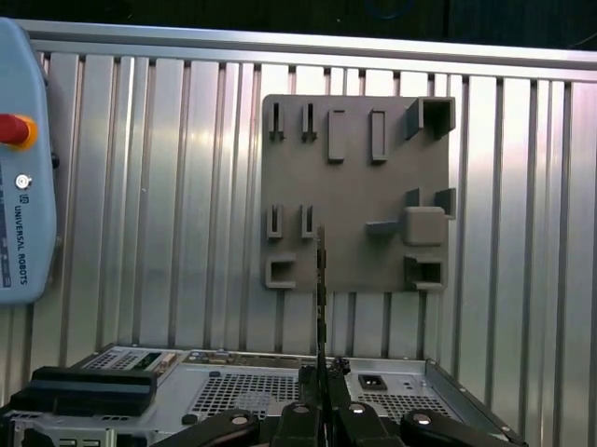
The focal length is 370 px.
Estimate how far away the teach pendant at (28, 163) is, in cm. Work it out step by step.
True span ≈ 26.9 cm
Edge pixels: (28, 38), (28, 303)
Apparent span = 303 − 38 = 265 px
Depth = focal length × true span / apparent span = 370 × 26.9 / 265 = 37.6 cm
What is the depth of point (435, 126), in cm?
40.9
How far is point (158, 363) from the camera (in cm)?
35.2
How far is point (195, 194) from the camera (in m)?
0.408
